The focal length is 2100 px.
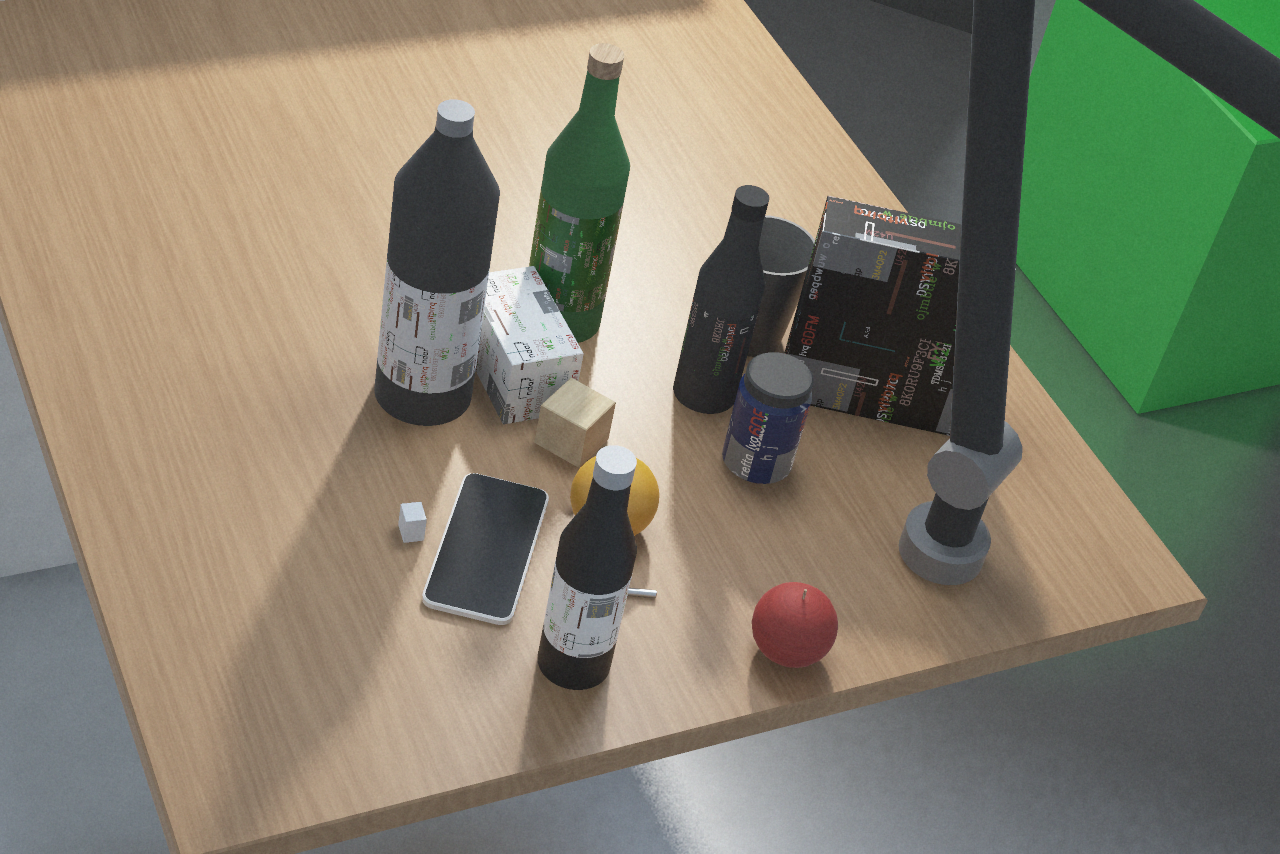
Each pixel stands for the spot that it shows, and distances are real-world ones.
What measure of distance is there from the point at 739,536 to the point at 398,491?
0.977ft

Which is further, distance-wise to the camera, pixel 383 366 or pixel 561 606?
pixel 383 366

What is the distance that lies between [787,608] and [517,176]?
0.658m

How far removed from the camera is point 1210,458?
3399mm

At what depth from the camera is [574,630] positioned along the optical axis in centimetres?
163.3

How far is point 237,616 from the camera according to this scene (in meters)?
1.681

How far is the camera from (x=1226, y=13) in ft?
10.921

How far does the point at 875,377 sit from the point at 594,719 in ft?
1.520

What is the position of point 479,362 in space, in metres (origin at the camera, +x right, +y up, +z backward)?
(-0.146, 0.059, -1.918)

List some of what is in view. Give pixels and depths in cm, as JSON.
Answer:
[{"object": "box", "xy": [523, 345], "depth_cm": 185.7}]

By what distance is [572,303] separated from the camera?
1945 mm

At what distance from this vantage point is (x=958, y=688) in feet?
9.704

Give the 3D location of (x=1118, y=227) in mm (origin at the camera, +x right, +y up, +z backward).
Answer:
(774, 323, -3405)

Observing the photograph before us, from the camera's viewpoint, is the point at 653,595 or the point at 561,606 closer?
the point at 561,606

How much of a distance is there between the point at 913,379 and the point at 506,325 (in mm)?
377

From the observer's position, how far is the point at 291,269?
1995 mm

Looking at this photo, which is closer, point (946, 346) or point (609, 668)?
point (609, 668)

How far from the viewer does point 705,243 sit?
2.123 meters
